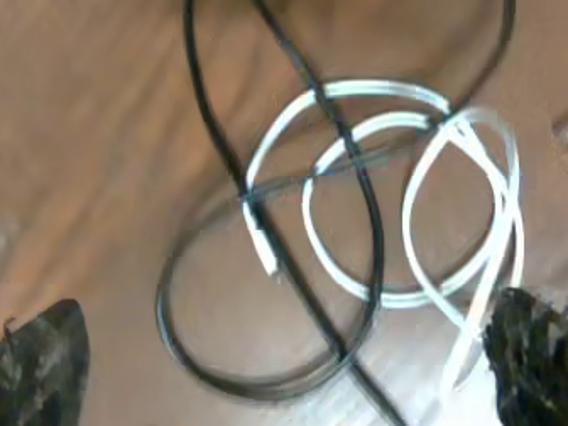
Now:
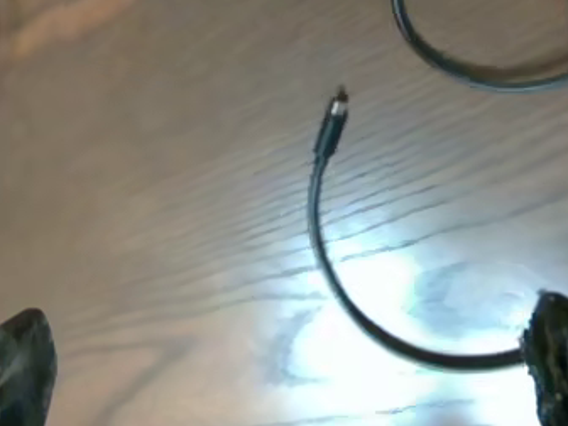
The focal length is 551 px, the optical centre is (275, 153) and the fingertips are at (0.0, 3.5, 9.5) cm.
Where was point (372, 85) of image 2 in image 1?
[176, 424]
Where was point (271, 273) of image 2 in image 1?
out of view
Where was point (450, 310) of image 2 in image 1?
out of view
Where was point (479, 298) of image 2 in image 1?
out of view
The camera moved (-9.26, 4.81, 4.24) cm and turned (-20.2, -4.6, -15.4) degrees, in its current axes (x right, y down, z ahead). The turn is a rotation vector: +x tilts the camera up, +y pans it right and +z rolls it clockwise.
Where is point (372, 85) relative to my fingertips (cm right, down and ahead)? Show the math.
Same point in image 1: (176, 424)
Lens distortion: small
Without the rotation = (176, 424) rotated by (20.2, 4.6, 15.4) degrees = (191, 185)
Shift in x = 191 - 372 = -181 px
Pixels from centre = 191 - 275 = -84 px
Depth = (focal length * move right - pixels from centre * move ahead) / shift = (551 * (-9.26) - (-84) * 4.24) / (-181) = (-5102.26 - (-356.16)) / (-181) = -4746.1 / (-181) = 26.2 cm
Right of the camera = (x - centre x) * depth / focal length = (372 - 275) * 26.2 / 551 = 4.6 cm
Down from the camera = (y - centre y) * depth / focal length = (85 - 153) * 26.2 / 551 = -3.2 cm
From the fingertips = (right, down, depth) - fingertips = (4.6, -3.2, 26.2) - (0.0, 3.5, 9.5) = (4.6, -6.7, 16.7) cm
Would closing now pinch that exact spot? no
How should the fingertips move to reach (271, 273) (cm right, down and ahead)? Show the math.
Same point in image 1: out of view, so can't triangulate
Depth by eye: about 29.7 cm
Right of the camera = (x - centre x) * depth / focal length = (271 - 275) * 29.7 / 551 = -0.2 cm
Down from the camera = (y - centre y) * depth / focal length = (273 - 153) * 29.7 / 551 = 6.5 cm
From the fingertips = (right, down, depth) - fingertips = (-0.2, 6.5, 29.7) - (0.0, 3.5, 9.5) = (-0.2, 3.0, 20.2) cm
Would closing now pinch that exact spot? no
